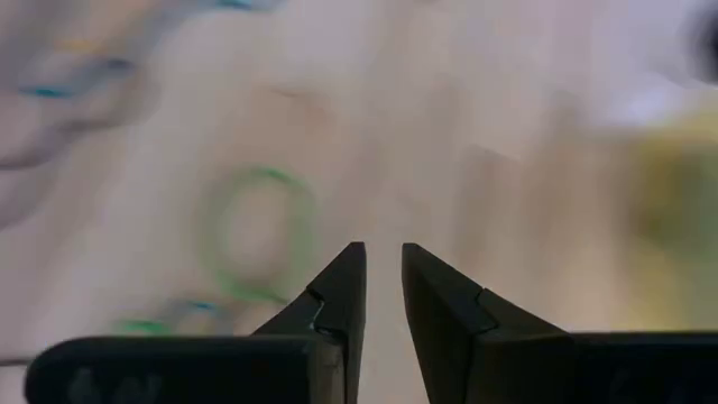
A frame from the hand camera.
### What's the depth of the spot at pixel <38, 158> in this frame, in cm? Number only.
16.2

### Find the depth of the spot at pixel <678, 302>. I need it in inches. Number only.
7.9

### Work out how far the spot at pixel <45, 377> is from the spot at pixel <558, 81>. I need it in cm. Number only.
28.6

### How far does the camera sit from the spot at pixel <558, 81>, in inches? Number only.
9.7

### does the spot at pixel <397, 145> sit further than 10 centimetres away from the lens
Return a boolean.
true

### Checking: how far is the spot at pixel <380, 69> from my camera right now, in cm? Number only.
21.4

